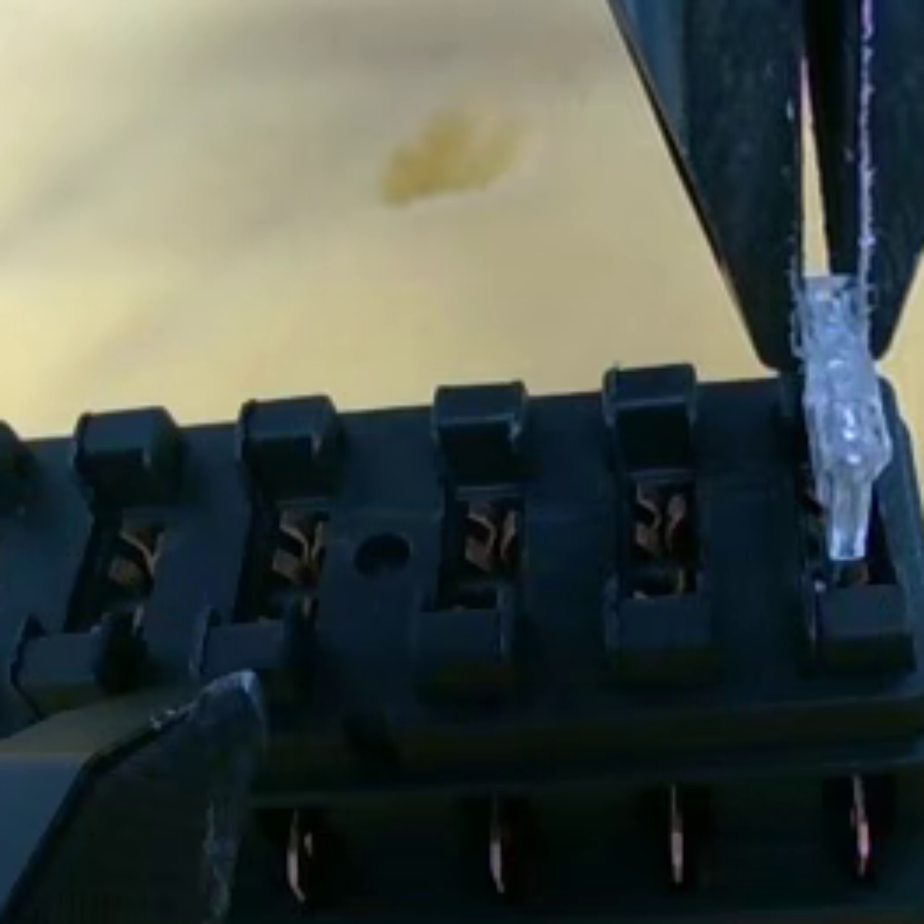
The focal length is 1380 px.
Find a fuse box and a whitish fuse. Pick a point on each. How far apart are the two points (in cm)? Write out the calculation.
Fuse box: pixel (428, 666), depth ≈ 9.9 cm
Whitish fuse: pixel (841, 439), depth ≈ 9.3 cm
Difference across the image ≈ 3.3 cm
Depth difference = 9.9 - 9.3 = 0.6 cm
Distance = √(difference across the image² + depth difference²) = √(3.3² + 0.6²) = 3.4 cm
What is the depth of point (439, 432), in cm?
11.0
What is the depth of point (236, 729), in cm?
9.6
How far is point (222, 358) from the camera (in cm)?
16.0
